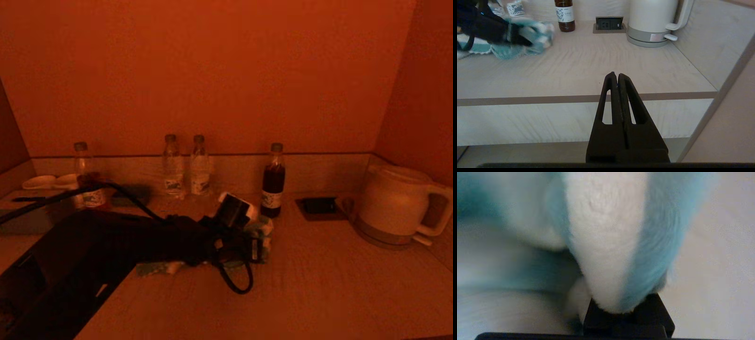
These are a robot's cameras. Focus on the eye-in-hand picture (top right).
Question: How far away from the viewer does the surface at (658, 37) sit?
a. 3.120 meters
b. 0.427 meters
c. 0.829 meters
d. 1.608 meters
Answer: b

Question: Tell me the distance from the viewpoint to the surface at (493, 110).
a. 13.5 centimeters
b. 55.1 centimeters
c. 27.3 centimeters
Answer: c

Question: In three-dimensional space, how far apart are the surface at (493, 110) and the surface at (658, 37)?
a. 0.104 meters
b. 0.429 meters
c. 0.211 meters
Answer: b

